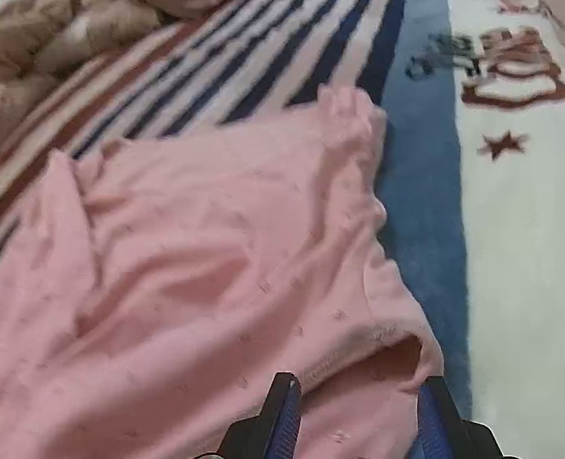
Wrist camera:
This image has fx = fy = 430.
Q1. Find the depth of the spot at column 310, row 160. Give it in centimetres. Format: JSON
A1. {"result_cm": 28.6}

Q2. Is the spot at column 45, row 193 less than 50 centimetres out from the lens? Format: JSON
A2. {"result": true}

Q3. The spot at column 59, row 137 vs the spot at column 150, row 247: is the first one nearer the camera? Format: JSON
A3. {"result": false}

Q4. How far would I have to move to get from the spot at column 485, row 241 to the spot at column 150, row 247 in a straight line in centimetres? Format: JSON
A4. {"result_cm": 19.5}

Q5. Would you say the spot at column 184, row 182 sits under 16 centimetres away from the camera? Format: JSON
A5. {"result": false}

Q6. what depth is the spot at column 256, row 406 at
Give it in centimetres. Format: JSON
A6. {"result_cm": 16.1}

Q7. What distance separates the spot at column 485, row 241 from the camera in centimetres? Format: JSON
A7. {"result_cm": 21.1}

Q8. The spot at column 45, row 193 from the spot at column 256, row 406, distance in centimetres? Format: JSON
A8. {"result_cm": 29.5}

